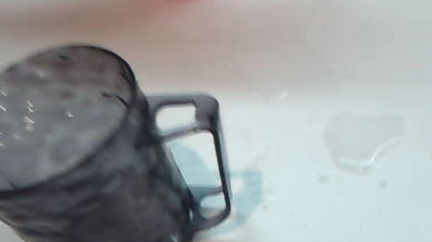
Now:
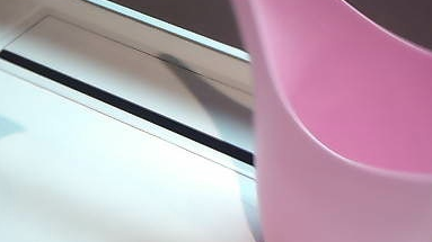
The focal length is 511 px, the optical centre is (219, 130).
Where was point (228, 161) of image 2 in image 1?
out of view
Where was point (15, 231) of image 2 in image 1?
out of view
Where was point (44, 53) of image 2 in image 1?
out of view
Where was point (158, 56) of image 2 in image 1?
out of view
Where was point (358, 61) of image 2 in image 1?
out of view
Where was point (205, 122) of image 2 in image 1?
out of view
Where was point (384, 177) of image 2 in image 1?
out of view
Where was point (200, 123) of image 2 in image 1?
out of view
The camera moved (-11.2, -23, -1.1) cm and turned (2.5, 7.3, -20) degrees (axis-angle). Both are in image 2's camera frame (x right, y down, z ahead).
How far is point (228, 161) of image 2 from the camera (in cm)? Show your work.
In image 1: out of view, so can't triangulate
Estimated depth: about 50.0 cm
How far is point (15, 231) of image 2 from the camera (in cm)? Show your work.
In image 1: out of view, so can't triangulate
Estimated depth: about 42.7 cm
